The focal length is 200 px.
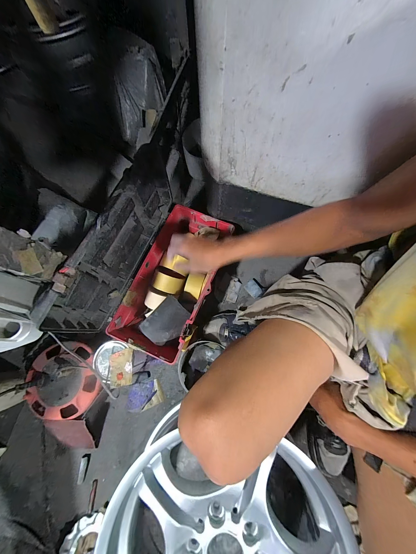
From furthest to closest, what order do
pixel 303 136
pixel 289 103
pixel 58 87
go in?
pixel 58 87 → pixel 303 136 → pixel 289 103

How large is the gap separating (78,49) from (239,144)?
73.3 cm

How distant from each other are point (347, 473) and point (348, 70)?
2.822 feet

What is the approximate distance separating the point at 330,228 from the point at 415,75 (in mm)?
183

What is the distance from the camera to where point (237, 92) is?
0.883ft

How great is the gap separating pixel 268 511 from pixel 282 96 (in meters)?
0.701

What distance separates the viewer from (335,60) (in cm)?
20.8

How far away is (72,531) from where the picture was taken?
0.526m

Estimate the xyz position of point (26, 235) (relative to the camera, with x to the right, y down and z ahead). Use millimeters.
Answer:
(-273, -62, 298)

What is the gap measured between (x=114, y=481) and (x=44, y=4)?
100.2 cm

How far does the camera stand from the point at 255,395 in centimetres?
21.4

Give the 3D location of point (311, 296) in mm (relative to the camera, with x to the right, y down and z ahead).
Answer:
(170, 32, 325)

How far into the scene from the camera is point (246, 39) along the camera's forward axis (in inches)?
8.57

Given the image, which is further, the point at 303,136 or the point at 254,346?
the point at 303,136

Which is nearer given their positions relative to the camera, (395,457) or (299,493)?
(395,457)

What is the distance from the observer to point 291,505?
0.522 m

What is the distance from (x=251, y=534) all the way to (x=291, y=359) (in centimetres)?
43.2

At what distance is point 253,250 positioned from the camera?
1.236 feet

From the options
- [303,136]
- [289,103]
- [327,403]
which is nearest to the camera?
[289,103]

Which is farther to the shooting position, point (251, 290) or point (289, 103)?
point (251, 290)

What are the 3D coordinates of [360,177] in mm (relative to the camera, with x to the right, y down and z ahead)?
(255, -166, 332)

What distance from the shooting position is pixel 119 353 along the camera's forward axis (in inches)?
20.16

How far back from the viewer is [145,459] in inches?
15.83
